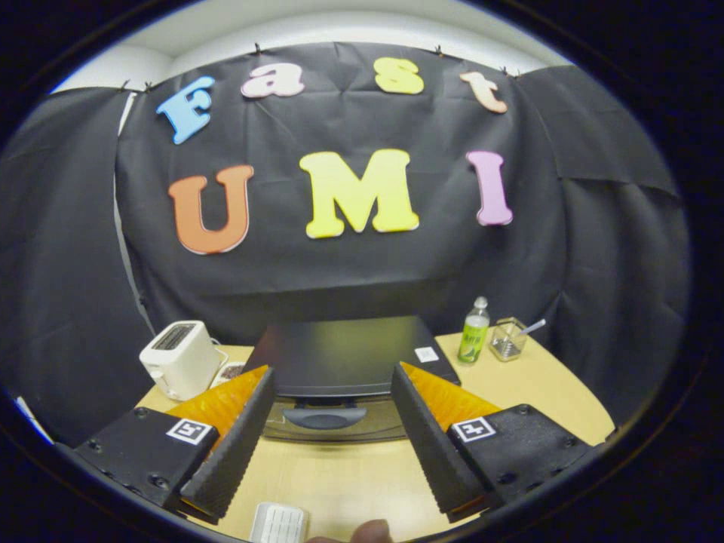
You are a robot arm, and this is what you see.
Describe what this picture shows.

A fisheye view past two black and orange gripper jaws shows a wooden table holding a white toaster, a large black object, a bottle and a glass container, with colourful letters on a black curtain behind.

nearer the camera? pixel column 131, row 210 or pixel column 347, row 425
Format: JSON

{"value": "pixel column 347, row 425"}

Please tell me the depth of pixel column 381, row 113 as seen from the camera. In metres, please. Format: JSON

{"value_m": 0.667}

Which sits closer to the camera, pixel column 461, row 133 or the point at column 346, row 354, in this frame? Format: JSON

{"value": "point at column 346, row 354"}

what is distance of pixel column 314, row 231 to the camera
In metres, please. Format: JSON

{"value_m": 0.723}

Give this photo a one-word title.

Gripper

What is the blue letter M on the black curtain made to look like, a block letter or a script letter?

The M is yellow, and it's a block letter.

